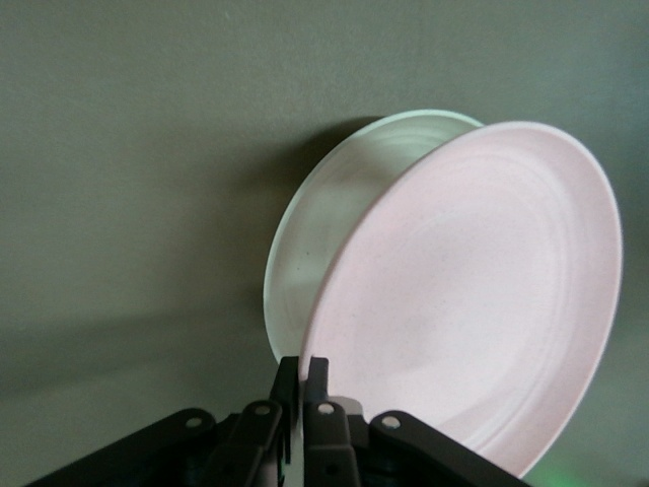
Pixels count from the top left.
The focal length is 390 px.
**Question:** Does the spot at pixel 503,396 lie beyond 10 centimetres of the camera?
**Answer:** Yes

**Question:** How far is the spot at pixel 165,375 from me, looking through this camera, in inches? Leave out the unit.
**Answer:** 7.9

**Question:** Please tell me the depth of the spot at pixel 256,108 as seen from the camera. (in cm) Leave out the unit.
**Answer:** 18.7

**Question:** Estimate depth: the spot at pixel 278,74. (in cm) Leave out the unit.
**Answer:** 18.7

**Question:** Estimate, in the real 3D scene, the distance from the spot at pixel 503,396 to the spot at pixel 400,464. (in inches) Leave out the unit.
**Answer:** 5.6

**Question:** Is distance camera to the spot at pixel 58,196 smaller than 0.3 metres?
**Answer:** Yes

